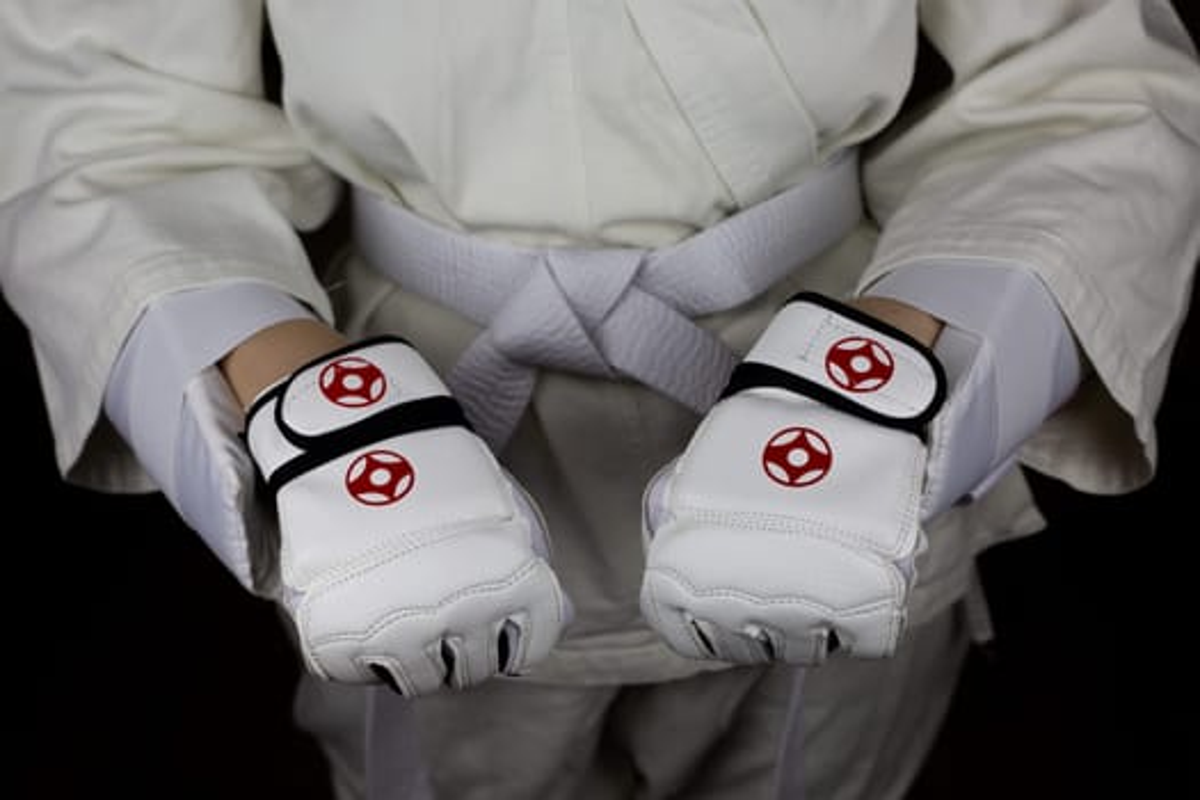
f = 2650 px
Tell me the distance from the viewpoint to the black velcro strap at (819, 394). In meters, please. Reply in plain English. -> Close to 1.30 m.
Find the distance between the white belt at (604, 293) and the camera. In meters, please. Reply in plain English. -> About 1.45 m.
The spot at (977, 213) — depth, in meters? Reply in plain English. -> About 1.42 m from the camera.
